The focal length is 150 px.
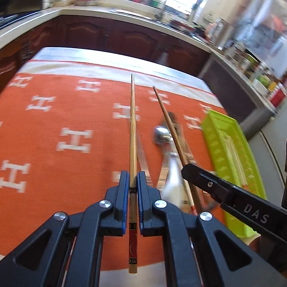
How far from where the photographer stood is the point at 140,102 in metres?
0.327

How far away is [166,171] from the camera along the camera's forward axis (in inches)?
9.45

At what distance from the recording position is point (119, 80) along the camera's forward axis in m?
0.352

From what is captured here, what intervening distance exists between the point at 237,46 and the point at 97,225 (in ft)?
4.334

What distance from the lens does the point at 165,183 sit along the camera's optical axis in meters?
0.222

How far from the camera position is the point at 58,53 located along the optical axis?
1.164ft

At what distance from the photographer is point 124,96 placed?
0.321 meters

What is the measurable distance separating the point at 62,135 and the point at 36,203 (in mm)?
116

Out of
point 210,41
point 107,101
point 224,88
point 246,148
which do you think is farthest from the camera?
point 210,41

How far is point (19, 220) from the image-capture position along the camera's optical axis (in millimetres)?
118

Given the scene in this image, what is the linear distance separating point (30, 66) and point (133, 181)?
409 millimetres

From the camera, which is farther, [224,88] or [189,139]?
[224,88]

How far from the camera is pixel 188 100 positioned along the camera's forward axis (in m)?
0.417

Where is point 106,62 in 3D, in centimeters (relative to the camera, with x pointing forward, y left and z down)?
(39.4, 11.0, -24.6)

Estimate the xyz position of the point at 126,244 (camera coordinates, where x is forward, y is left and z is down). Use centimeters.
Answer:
(15.8, 1.9, 13.1)

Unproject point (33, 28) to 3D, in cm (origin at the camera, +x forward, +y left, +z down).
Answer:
(33.3, 44.5, -46.8)

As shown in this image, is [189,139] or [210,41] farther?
[210,41]

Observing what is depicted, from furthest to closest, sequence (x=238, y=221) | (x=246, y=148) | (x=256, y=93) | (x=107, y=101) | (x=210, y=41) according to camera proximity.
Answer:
(x=210, y=41) > (x=256, y=93) > (x=246, y=148) > (x=107, y=101) > (x=238, y=221)

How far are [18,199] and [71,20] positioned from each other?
0.976 metres

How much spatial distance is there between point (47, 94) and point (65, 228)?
0.280 metres

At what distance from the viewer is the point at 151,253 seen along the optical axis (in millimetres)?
161

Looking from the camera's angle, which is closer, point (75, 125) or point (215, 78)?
point (75, 125)

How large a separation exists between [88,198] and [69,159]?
0.063 m
